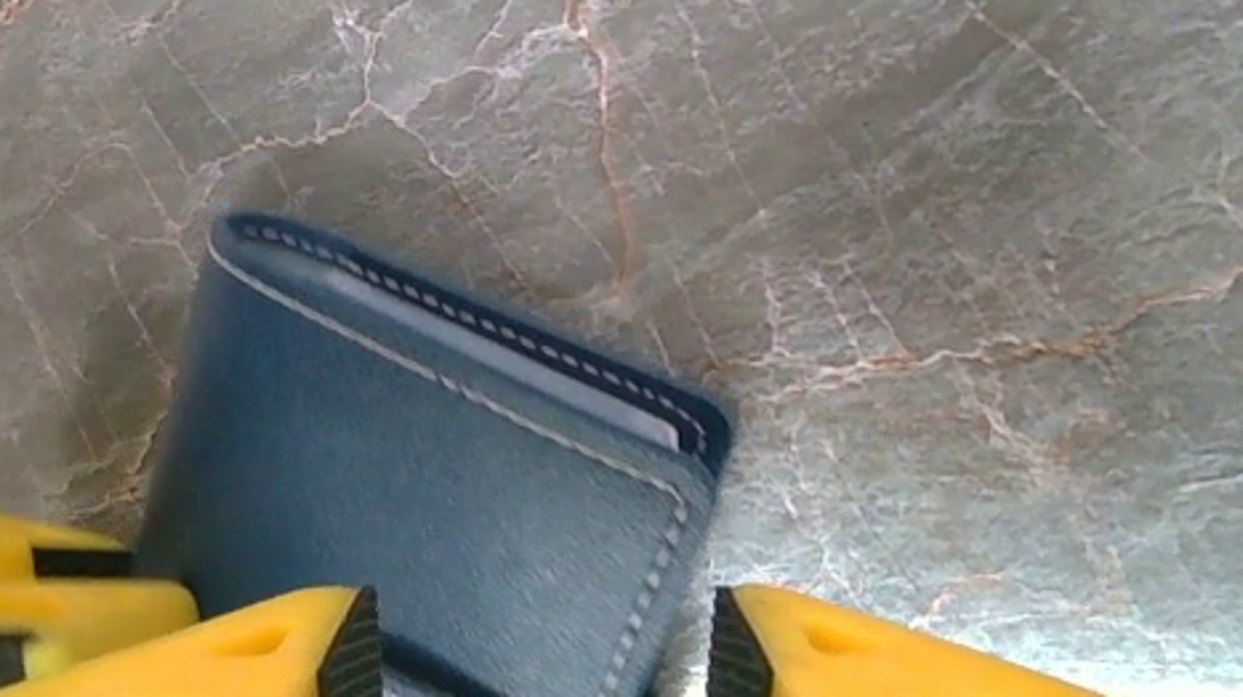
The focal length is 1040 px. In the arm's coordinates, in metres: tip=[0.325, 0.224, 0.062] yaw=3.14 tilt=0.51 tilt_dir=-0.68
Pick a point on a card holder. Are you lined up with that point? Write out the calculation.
Card holder: at (451, 490)
Going straight down, the gripper lands at: (641, 519)
Offset right in the image ≈ -0.023 m
Offset up in the image ≈ 0.001 m
Image right, in the arm's axes = (cos(yaw), sin(yaw)) = (cos(3.14), sin(3.14)) = (-1.000, 0.002)
Image up, in the arm's axes = (-sin(yaw), cos(yaw)) = (-0.002, -1.000)
Move = offset right × image right + offset up × image up = -0.023 × (-1.000, 0.002) + 0.001 × (-0.002, -1.000) = (0.023, -0.001) m
New position = tip + move = (0.325, 0.224) + (0.023, -0.001) = (0.348, 0.223) m
Length of the move = √(0.023² + (-0.001)²) = 0.023 m
Lined up (within 0.02 m)? 0.023 ≥ 0.02, so no
